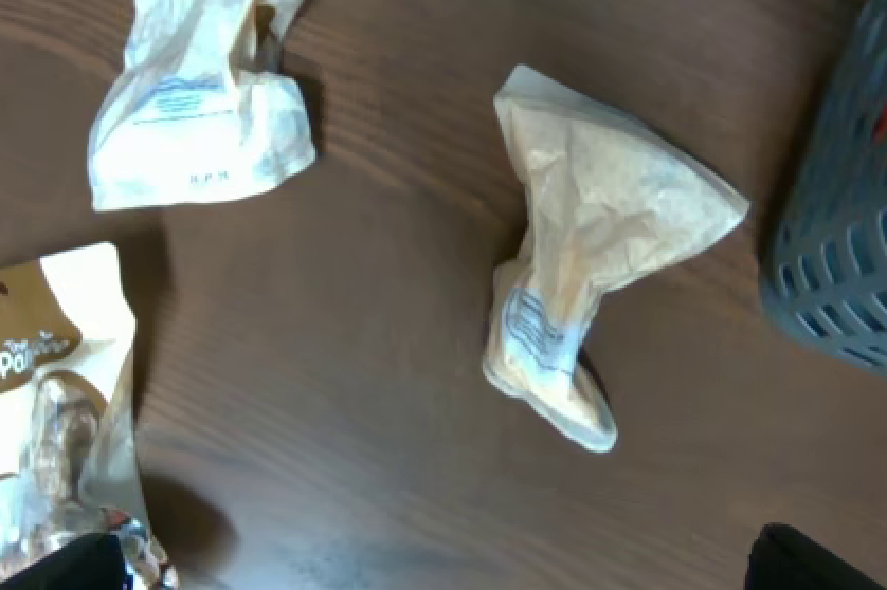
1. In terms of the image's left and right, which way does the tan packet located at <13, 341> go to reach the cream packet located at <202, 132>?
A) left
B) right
B
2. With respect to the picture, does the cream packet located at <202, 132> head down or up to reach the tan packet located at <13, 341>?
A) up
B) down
B
